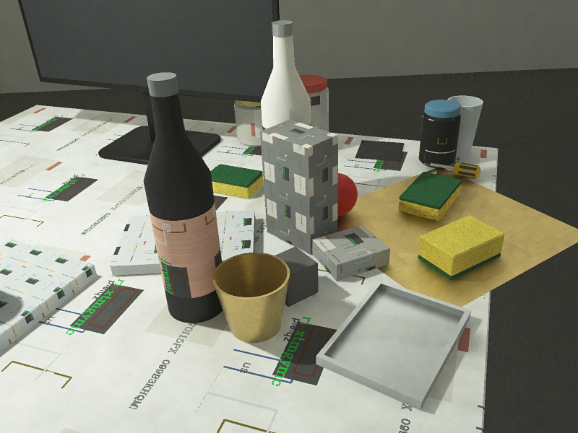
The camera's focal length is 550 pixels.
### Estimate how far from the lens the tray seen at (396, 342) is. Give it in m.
0.64 m.

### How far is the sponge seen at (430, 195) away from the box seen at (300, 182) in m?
0.25 m.

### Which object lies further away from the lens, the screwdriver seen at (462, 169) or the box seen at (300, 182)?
The screwdriver.

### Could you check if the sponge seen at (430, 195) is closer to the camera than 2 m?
Yep.

